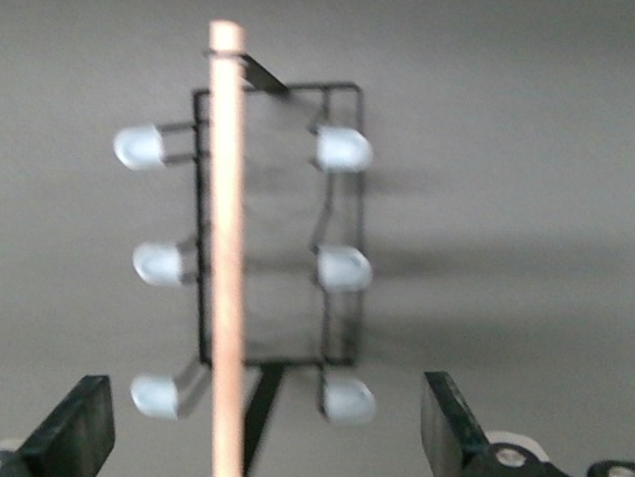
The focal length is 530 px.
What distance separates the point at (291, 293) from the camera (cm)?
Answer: 44
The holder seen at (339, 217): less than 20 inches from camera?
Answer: yep
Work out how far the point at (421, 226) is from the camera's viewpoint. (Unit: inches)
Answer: 17
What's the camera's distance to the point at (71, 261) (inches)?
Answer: 18
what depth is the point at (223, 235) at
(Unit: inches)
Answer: 10
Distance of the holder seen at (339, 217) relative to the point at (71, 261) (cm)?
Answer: 23
